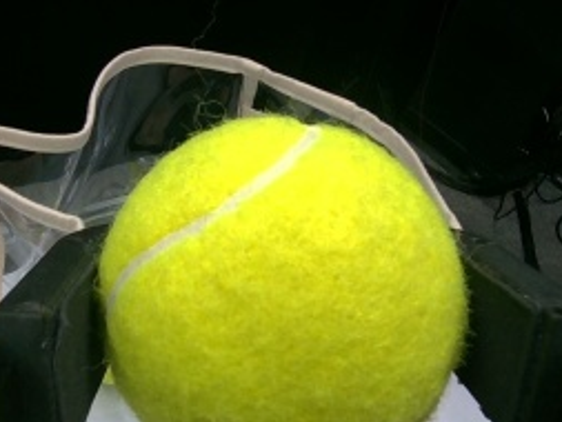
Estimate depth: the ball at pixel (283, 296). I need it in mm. 66
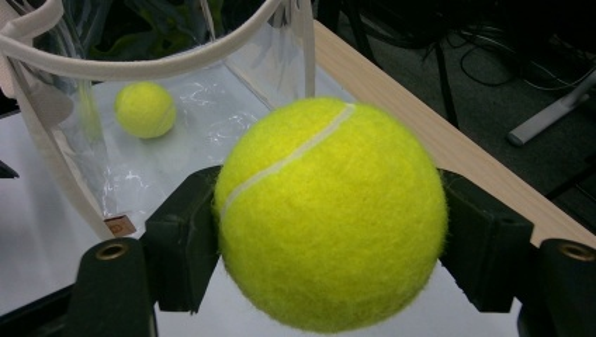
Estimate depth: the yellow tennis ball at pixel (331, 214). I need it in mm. 66
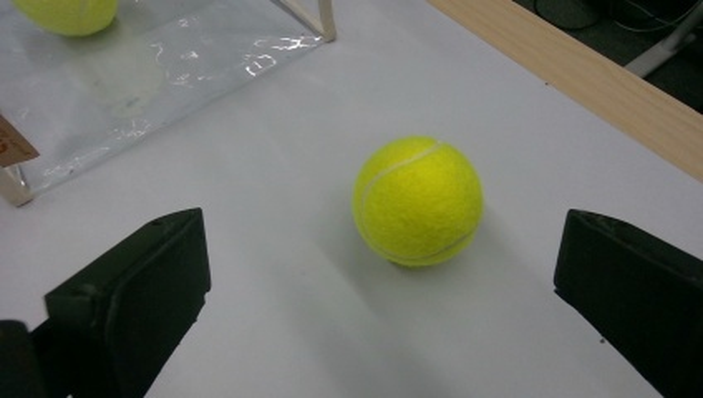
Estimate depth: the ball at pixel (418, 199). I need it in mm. 157
